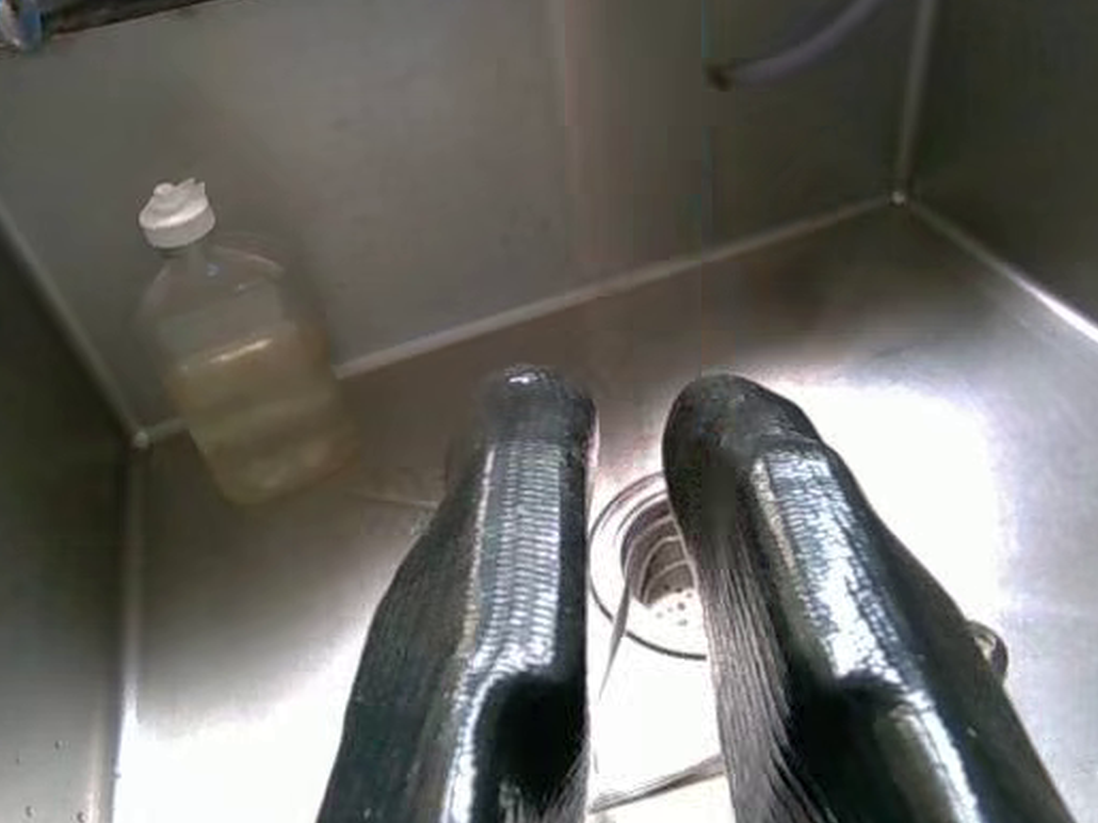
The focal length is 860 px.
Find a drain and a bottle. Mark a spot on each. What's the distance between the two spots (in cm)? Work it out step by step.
Drain: at (642, 576), depth ≈ 40.7 cm
Bottle: at (239, 344), depth ≈ 40.8 cm
Gap across the image ≈ 22.2 cm
Depth gap = 40.8 − 40.7 = 0.1 cm
Total distance = √(gap across the image² + depth gap²) = √(22.2² + 0.1²) = 22.2 cm
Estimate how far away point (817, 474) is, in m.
0.070
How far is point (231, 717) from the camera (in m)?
0.362
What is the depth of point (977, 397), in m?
0.462
